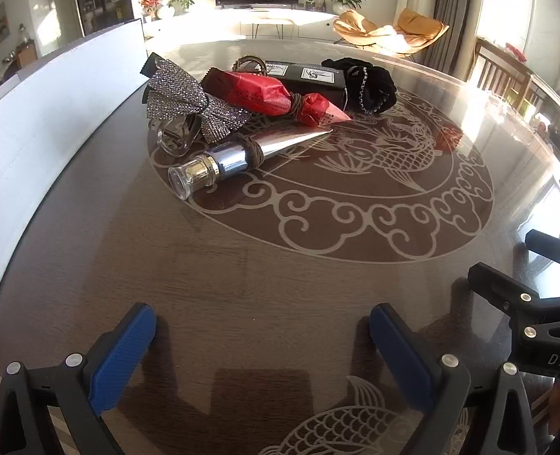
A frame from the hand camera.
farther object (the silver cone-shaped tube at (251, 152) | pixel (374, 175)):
Pixel (374, 175)
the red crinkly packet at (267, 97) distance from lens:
6.3 inches
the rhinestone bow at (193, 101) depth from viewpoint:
5.6 inches
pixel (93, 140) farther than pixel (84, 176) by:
1.3 inches
